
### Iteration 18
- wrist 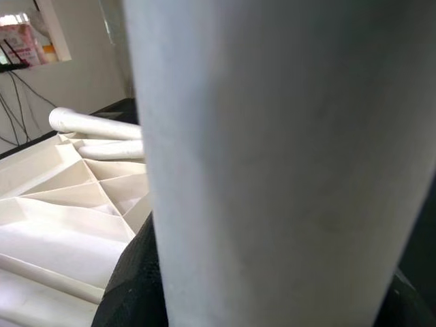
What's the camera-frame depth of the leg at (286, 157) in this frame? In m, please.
0.047

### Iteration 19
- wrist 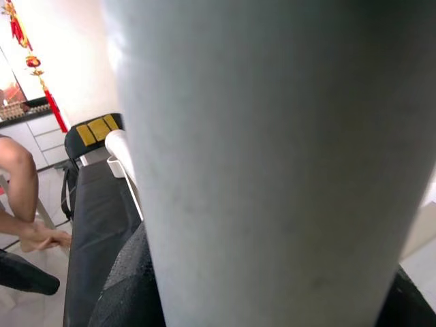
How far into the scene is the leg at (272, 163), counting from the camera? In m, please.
0.044
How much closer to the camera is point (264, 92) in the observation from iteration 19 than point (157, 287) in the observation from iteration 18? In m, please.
0.021
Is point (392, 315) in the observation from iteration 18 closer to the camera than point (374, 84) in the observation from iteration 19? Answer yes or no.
no
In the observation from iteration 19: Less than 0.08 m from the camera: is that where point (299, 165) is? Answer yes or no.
yes
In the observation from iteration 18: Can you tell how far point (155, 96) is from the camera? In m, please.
0.052
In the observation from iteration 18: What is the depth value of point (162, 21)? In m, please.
0.045
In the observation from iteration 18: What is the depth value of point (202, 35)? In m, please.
0.043
